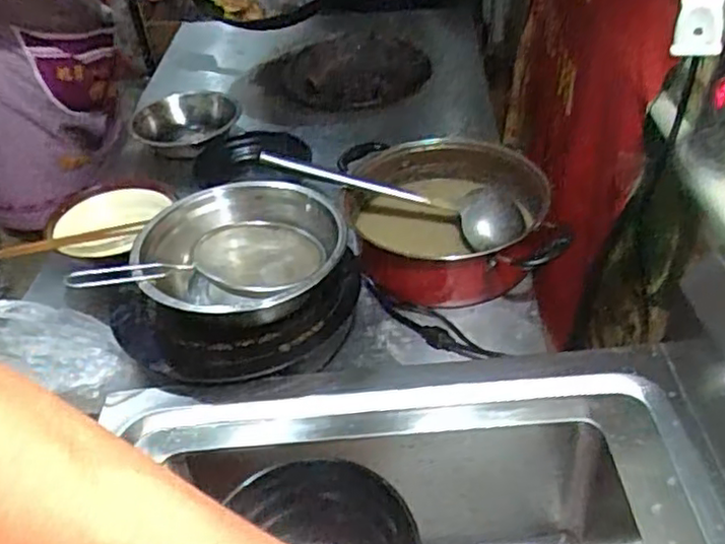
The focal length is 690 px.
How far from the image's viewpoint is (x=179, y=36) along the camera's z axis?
161.4cm

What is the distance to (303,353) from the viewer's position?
0.723 metres

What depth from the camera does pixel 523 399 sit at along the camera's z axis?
0.660 meters

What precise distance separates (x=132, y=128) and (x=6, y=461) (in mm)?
956

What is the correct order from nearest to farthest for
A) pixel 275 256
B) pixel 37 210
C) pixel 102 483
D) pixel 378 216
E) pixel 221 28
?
pixel 102 483
pixel 275 256
pixel 378 216
pixel 37 210
pixel 221 28

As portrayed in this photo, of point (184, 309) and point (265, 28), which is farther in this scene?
point (265, 28)

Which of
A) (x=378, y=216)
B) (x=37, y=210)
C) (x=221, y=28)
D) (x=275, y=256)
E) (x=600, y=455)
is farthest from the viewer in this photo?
(x=221, y=28)

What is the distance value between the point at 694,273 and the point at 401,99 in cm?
78.3

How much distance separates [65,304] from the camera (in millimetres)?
850

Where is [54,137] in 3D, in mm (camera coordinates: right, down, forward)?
(-546, -238, 1215)

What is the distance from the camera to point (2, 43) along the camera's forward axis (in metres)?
1.112

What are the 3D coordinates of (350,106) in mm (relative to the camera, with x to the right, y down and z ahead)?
(-23, -323, 1335)

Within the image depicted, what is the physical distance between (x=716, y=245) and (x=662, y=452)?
0.189m

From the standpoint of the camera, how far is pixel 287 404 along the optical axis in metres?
0.681

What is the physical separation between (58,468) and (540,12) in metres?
1.683

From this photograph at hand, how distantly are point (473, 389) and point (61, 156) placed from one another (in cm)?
91.0

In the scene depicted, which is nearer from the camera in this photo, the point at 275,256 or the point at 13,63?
the point at 275,256

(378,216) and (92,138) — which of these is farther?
(92,138)

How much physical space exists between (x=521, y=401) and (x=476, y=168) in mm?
423

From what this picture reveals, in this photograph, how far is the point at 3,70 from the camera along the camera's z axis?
1.125 meters

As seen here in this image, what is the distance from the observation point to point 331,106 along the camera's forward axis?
4.372 feet

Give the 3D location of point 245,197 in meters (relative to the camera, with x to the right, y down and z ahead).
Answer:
(-0.144, -0.092, 0.844)

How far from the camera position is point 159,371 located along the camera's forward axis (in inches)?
28.07
